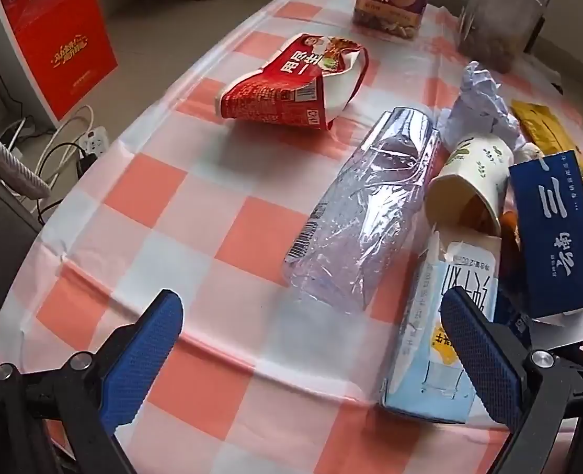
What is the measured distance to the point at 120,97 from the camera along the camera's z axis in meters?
0.680

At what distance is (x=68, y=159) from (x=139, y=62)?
382 millimetres

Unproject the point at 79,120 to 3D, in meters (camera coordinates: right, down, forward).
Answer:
(-0.543, -0.276, 0.648)

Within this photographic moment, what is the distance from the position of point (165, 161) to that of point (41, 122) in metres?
0.695

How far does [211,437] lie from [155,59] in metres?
0.948

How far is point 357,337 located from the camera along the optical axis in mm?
159

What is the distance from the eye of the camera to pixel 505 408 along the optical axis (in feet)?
0.200

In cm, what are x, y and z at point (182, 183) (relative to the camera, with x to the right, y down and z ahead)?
(-7.1, -3.3, 19.8)

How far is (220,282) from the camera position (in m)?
0.166

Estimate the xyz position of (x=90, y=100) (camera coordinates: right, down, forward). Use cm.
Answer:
(-54.6, -34.3, 68.1)

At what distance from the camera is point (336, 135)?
228 mm

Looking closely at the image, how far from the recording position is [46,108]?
1.838ft

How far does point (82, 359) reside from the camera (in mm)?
69

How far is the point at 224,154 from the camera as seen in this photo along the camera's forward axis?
0.700 feet

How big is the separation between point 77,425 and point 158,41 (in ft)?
3.529

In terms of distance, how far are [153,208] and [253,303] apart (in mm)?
88

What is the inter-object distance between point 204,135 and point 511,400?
0.233 meters

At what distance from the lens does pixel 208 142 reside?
22.0cm
